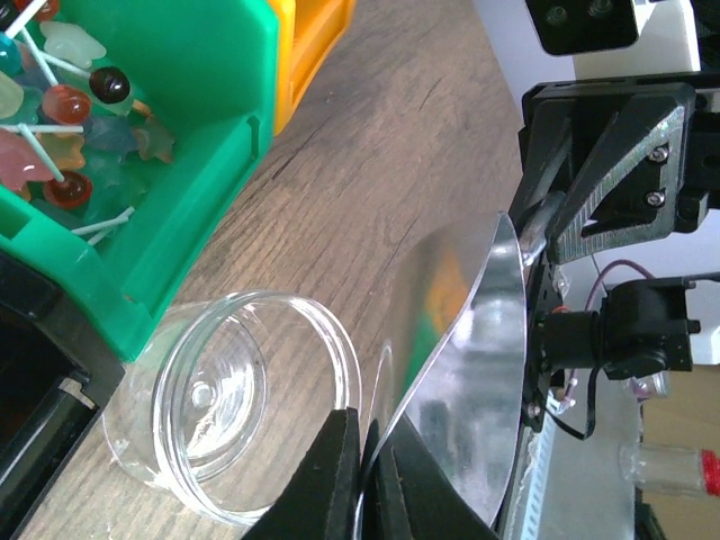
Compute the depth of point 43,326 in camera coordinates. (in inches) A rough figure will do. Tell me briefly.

Estimated at 4 inches.

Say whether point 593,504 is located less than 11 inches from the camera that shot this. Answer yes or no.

no

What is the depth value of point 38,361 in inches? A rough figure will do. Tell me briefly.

About 5 inches from the camera.

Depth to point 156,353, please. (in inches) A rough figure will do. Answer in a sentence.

The camera is 7 inches from point 156,353.

